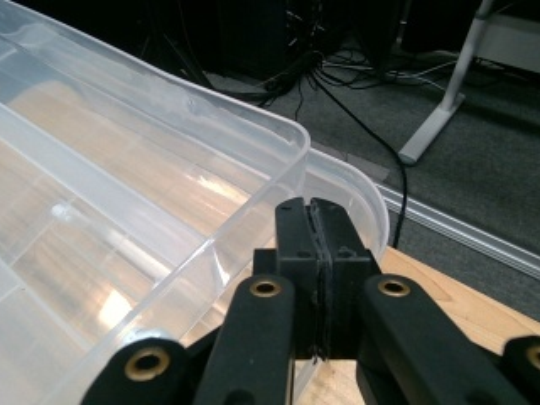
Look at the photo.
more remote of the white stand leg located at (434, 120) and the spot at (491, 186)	The white stand leg located at (434, 120).
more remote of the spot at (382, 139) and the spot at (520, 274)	The spot at (382, 139).
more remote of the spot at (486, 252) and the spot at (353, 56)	The spot at (353, 56).
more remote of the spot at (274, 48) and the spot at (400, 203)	The spot at (274, 48).
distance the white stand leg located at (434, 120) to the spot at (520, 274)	0.66 m.
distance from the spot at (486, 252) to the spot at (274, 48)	1.08 m.
